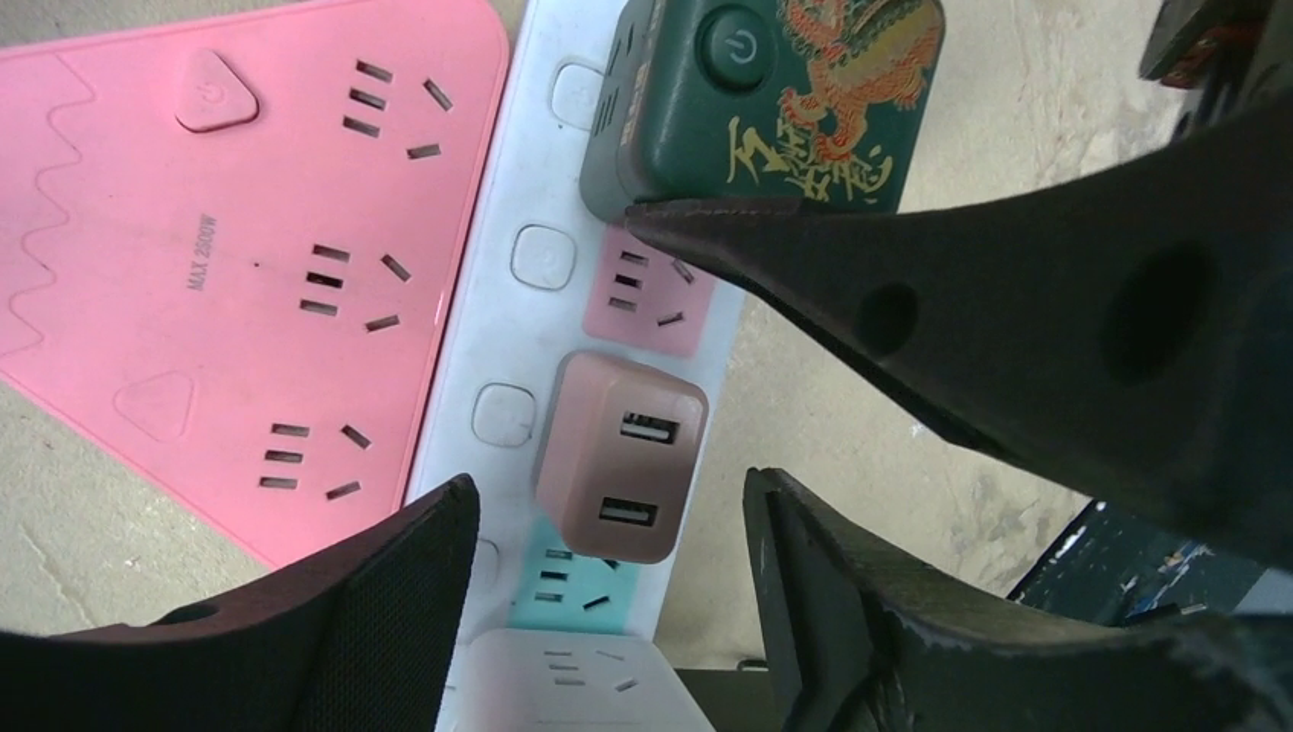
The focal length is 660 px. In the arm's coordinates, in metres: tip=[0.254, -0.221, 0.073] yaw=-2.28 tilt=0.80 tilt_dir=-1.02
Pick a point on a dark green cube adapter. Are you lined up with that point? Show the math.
Dark green cube adapter: at (766, 92)
Where the gripper would land, going straight down: (621, 479)
Offset right in the picture ~ 0.019 m
Offset up in the picture ~ 0.078 m
Picture right, in the arm's axes = (cos(yaw), sin(yaw)) = (cos(-2.28), sin(-2.28)) = (-0.651, -0.759)
Picture up, in the arm's axes = (-sin(yaw), cos(yaw)) = (0.759, -0.651)
Move = offset right * picture right + offset up * picture up = 0.019 * (-0.651, -0.759) + 0.078 * (0.759, -0.651) = (0.047, -0.065) m
Goal = tip + move = (0.254, -0.221) + (0.047, -0.065) = (0.301, -0.286) m
Distance to move = sqrt(0.047**2 + (-0.065)**2) = 0.080 m
Lined up (within 0.02 m)? 0.080 >= 0.02, so no
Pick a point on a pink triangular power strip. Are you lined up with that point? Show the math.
Pink triangular power strip: at (244, 151)
Where the gripper would land, going straight down: (621, 479)
Offset right in the picture ~ -0.077 m
Offset up in the picture ~ 0.071 m
Picture right, in the arm's axes = (cos(yaw), sin(yaw)) = (cos(-2.28), sin(-2.28)) = (-0.651, -0.759)
Picture up, in the arm's axes = (-sin(yaw), cos(yaw)) = (0.759, -0.651)
Move = offset right * picture right + offset up * picture up = -0.077 * (-0.651, -0.759) + 0.071 * (0.759, -0.651) = (0.104, 0.012) m
Goal = tip + move = (0.254, -0.221) + (0.104, 0.012) = (0.358, -0.209) m
Distance to move = sqrt(0.104**2 + 0.012**2) = 0.105 m
Lined up (within 0.02 m)? 0.105 >= 0.02, so no
